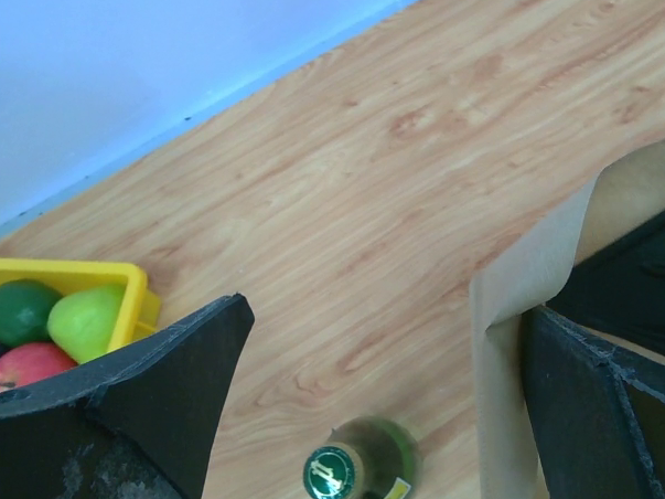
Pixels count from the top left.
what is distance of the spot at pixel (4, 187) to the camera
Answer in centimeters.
around 57.2 centimeters
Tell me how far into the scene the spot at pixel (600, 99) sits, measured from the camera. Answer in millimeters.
around 472 millimeters
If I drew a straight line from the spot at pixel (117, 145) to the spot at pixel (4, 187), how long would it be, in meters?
around 0.127 meters
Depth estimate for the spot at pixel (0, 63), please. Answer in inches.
around 18.5 inches
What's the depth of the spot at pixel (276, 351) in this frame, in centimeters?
around 45.0 centimeters
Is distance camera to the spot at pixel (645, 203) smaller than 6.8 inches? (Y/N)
Y
